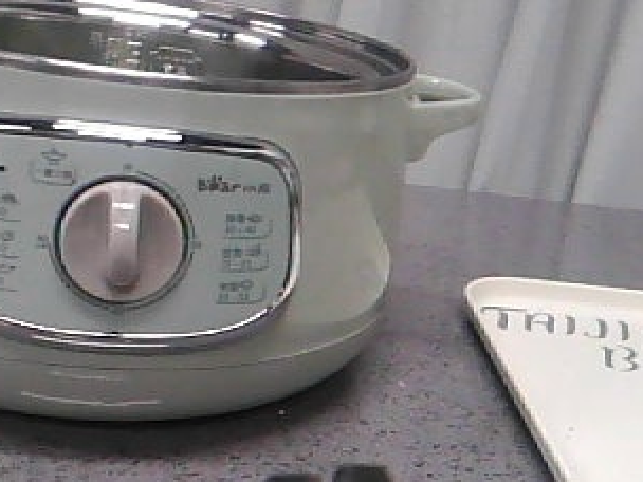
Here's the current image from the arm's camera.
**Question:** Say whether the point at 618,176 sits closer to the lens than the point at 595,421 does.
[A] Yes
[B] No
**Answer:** B

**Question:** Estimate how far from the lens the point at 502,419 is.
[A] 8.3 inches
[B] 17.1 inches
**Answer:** B

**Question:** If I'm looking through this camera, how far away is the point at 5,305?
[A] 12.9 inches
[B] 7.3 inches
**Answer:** A

